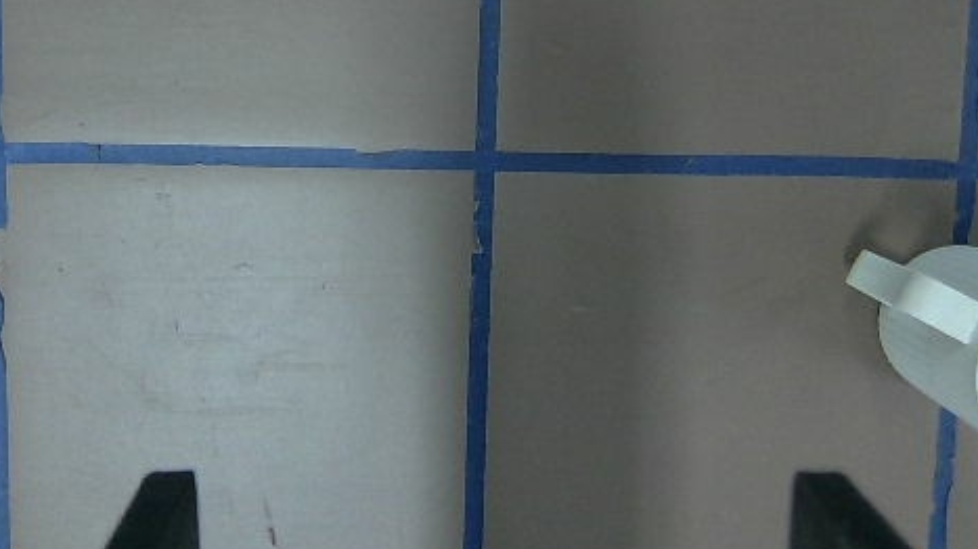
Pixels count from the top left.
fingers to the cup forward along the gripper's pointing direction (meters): 0.240
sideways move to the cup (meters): 0.220 right
